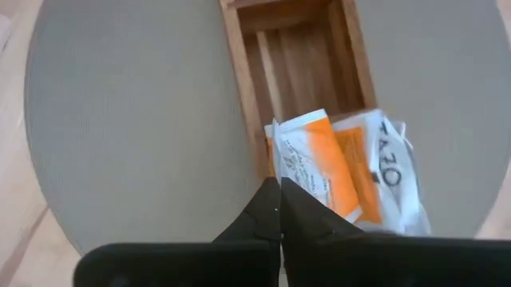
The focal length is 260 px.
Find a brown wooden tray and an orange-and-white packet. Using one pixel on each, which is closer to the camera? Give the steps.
Brown wooden tray: at (295, 37), depth ~ 19.0 cm
Orange-and-white packet: at (307, 156), depth ~ 13.7 cm
Compare the depths: 13.7 < 19.0
Closer: orange-and-white packet
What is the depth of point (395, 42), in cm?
20.2
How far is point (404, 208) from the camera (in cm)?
12.5
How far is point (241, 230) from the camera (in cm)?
6.3
